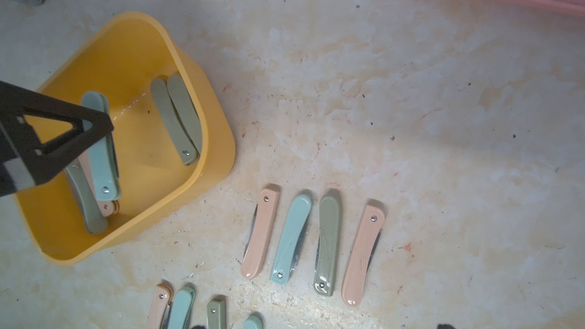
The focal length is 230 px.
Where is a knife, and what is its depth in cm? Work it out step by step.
Location: (372, 220)
Edges: (347, 304), (376, 207)
Span in pixels = sqrt((376 - 347)^2 + (304 - 207)^2) = 101 px
Physical span: about 9.8 cm
Depth = focal length * physical span / span in pixels = 230 * 9.8 / 101 = 22.3 cm
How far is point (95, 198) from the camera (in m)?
0.29
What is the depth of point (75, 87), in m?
0.24
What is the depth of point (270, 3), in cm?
25.1
